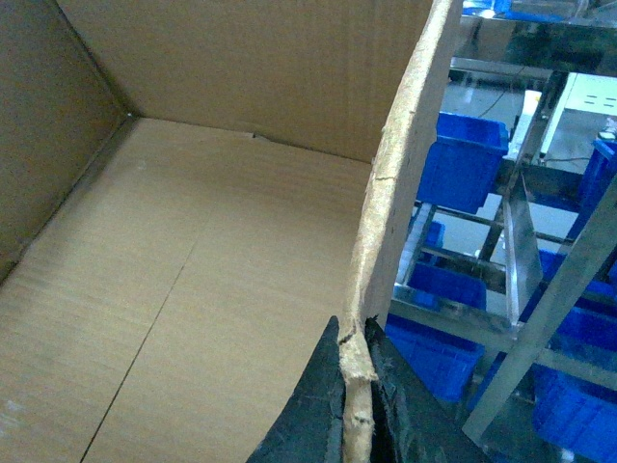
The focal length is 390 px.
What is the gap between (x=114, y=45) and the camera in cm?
30.9

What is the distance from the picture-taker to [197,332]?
0.883 feet

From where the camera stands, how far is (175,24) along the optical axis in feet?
0.875

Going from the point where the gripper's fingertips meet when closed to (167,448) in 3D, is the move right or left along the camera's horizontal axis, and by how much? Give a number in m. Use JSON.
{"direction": "left", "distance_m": 0.100}

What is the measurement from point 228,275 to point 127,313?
0.255 feet

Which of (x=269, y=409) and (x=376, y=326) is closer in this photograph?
(x=376, y=326)

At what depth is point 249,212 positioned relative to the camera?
0.314m

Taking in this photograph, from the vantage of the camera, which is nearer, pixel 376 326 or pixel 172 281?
pixel 376 326

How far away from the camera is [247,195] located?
1.056ft

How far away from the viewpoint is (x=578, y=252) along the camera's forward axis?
0.439 meters

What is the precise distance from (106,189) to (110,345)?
145mm

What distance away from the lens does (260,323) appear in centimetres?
26.8

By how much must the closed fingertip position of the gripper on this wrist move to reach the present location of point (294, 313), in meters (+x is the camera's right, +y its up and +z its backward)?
(-0.024, -0.029, -0.168)

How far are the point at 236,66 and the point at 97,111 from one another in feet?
0.513

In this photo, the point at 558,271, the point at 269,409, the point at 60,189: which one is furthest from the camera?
the point at 558,271

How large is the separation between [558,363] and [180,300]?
0.530m

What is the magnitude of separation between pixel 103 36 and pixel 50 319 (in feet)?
0.730

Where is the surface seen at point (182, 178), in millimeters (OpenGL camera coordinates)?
(-117, 53, -339)

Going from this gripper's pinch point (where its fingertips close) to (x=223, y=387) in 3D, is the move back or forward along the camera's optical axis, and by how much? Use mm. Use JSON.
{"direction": "forward", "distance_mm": 148}

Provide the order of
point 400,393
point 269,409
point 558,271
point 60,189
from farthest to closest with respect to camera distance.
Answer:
point 558,271, point 60,189, point 269,409, point 400,393

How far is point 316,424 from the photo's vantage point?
6.3 cm

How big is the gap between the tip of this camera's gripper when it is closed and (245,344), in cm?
17.7

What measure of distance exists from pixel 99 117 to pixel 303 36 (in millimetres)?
222

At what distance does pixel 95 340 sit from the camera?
0.895 feet

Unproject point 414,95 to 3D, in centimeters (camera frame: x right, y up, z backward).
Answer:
(2.4, 3.5, -9.6)

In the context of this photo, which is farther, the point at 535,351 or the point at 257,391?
the point at 535,351

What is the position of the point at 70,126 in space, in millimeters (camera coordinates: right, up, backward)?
(-210, 96, -329)
